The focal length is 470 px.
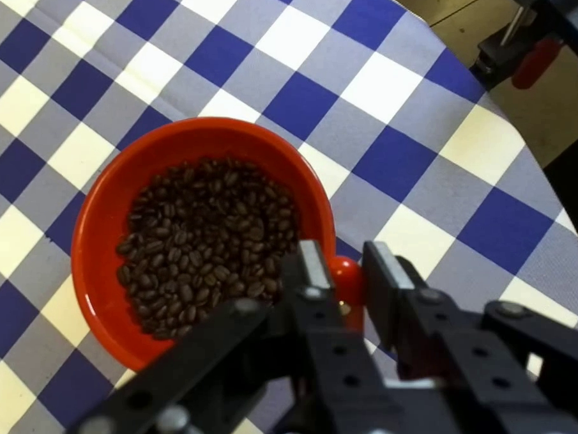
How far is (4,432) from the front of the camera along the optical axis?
0.313 metres

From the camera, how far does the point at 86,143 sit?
36.6cm

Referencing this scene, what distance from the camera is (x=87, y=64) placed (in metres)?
0.386

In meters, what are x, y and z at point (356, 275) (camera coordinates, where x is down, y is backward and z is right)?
(0.020, -0.163, 0.023)

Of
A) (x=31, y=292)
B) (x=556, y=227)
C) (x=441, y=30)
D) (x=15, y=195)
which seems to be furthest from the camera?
(x=441, y=30)

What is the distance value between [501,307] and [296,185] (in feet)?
0.609

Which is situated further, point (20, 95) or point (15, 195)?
point (20, 95)

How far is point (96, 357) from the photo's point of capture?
32.0 centimetres

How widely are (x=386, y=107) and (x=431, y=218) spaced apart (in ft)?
0.284

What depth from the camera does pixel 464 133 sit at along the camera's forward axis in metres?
0.331

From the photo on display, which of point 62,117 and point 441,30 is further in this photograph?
point 441,30

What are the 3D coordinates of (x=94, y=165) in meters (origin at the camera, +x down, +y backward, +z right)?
(-0.041, -0.360, -0.153)

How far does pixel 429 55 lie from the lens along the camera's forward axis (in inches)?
13.72

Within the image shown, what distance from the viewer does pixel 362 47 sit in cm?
35.7

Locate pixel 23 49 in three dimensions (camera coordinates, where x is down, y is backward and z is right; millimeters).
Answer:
(-148, -400, -235)

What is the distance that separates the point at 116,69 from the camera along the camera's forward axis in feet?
1.249

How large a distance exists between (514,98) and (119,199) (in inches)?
42.47

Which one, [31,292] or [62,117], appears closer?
[31,292]

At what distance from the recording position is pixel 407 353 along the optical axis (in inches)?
4.84

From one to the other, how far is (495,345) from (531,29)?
0.308 meters

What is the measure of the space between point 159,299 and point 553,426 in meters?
0.258

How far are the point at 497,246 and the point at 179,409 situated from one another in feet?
0.888

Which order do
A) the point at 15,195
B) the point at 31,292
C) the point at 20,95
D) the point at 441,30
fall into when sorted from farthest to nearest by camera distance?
the point at 441,30, the point at 20,95, the point at 15,195, the point at 31,292
